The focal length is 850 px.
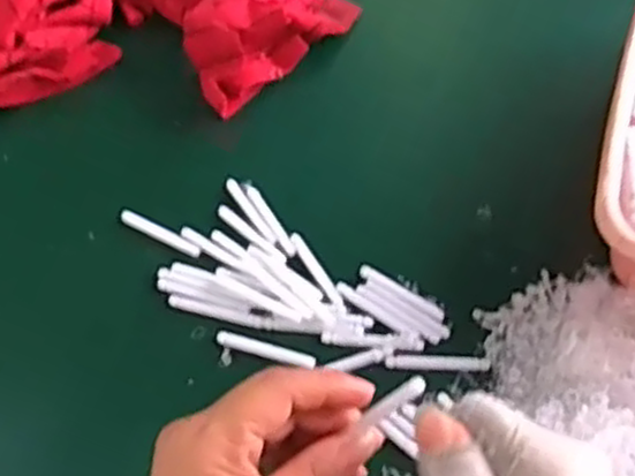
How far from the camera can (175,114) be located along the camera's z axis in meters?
0.611

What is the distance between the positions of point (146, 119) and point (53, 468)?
258mm

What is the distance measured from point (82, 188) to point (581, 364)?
0.337m

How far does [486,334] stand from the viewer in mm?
490

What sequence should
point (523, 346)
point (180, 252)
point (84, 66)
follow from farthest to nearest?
point (84, 66), point (180, 252), point (523, 346)

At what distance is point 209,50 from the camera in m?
0.605

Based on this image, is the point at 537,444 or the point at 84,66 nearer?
the point at 537,444

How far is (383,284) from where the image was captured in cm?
51.5

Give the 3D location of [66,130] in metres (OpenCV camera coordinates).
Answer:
(-0.176, -0.075, 0.613)

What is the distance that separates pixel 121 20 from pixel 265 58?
12.5 centimetres

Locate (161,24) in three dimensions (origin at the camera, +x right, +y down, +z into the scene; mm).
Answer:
(-118, -163, 663)

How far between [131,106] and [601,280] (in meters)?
0.348

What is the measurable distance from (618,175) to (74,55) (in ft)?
1.259

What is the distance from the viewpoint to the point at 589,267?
51.0 cm

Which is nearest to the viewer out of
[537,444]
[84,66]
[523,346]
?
[537,444]

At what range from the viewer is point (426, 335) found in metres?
0.494

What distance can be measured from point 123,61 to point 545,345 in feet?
1.234

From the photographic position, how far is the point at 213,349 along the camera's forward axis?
19.41 inches

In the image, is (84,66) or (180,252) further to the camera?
(84,66)

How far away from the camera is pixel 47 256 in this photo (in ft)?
1.758

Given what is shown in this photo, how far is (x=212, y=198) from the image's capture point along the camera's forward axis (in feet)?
1.833

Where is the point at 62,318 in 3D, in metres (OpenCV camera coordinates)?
(-0.148, 0.048, 0.506)
